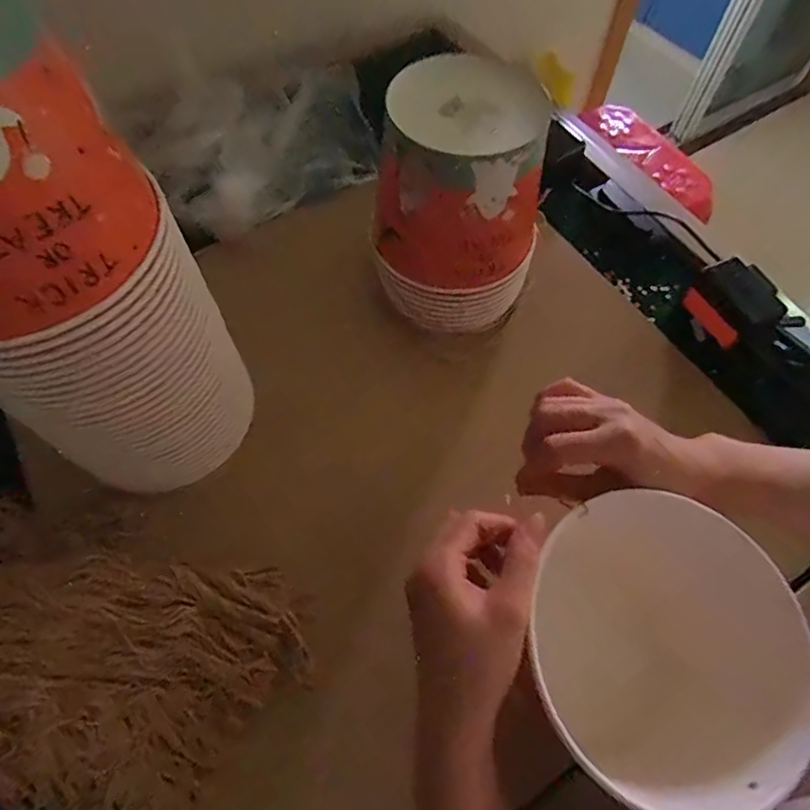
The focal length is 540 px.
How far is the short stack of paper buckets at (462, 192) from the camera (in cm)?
48.4
